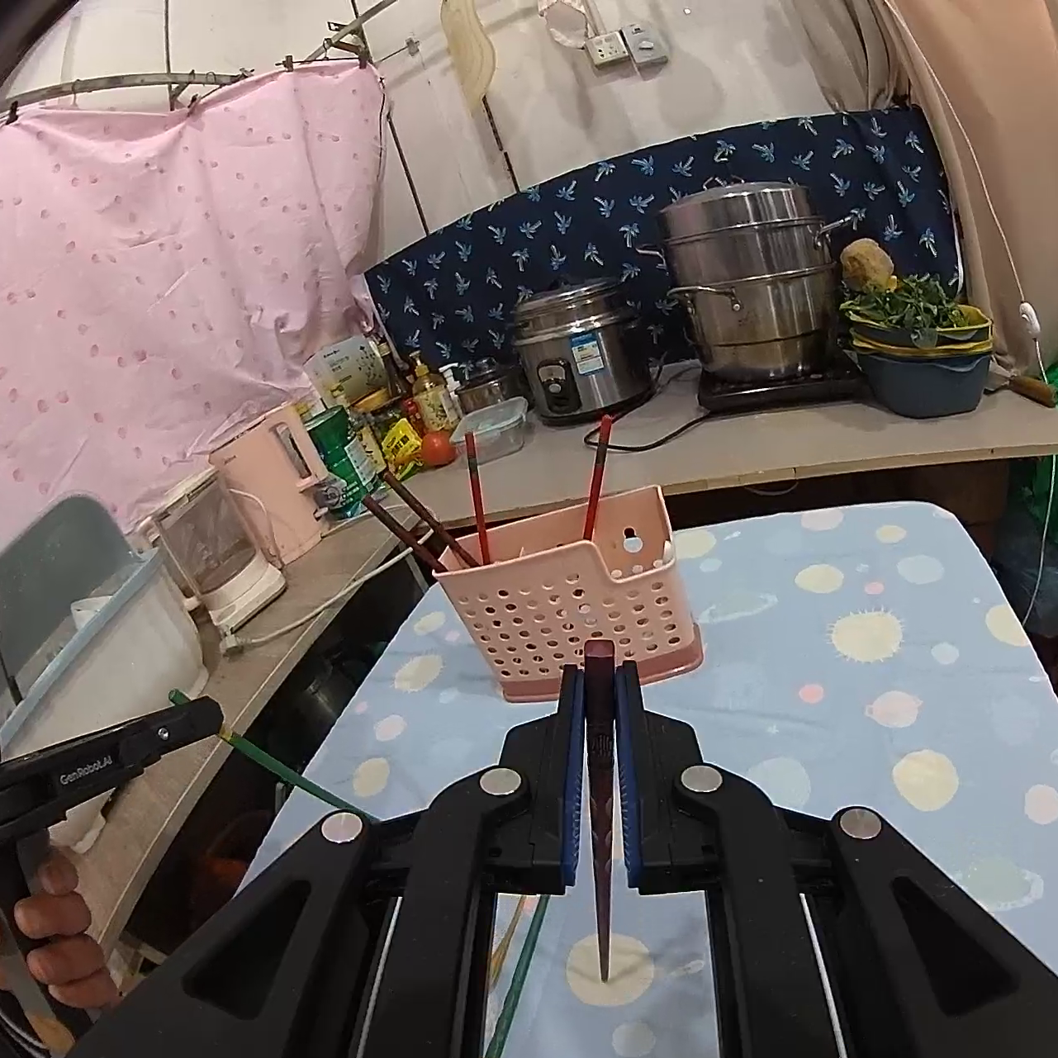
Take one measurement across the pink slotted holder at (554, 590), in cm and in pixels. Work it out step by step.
Actual size ≈ 18.0 cm
Edge pixels: (468, 631), (679, 575)
Apparent size = √((679 - 468)² + (631 - 575)²) = 218 px
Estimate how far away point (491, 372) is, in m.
1.153
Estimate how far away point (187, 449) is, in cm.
70.5
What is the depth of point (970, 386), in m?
0.569
